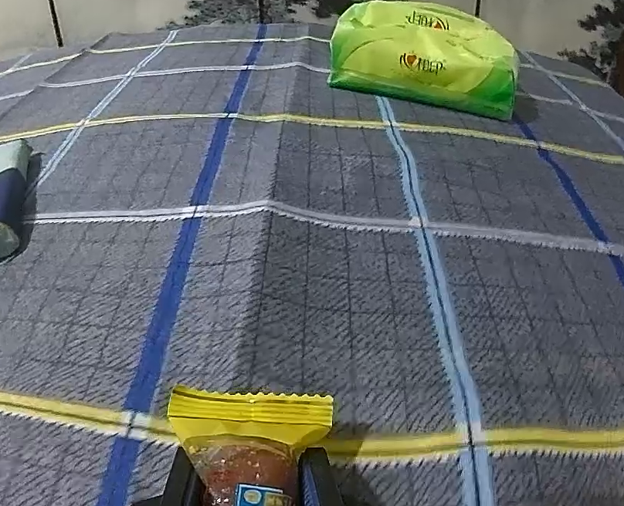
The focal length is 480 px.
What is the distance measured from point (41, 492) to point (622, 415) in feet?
0.651

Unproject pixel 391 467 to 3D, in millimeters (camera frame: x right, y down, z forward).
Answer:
(24, 60, 125)

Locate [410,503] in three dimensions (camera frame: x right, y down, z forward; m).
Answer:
(0.029, 0.068, 0.117)

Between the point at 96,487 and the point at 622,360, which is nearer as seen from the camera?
the point at 96,487

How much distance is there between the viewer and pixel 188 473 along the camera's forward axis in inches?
3.75

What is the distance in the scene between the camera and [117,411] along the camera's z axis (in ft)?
0.440

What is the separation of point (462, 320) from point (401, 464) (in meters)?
0.065

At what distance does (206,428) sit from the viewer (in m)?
0.110

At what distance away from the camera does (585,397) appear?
0.478 feet

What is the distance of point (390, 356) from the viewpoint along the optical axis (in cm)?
15.6

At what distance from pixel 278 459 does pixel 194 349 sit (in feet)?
0.203

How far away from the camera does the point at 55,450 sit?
0.122 meters

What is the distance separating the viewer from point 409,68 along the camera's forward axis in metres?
0.314

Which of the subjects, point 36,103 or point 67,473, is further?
point 36,103

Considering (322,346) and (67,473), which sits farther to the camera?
(322,346)

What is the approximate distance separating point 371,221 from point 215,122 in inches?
5.46

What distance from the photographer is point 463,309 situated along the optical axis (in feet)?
0.576

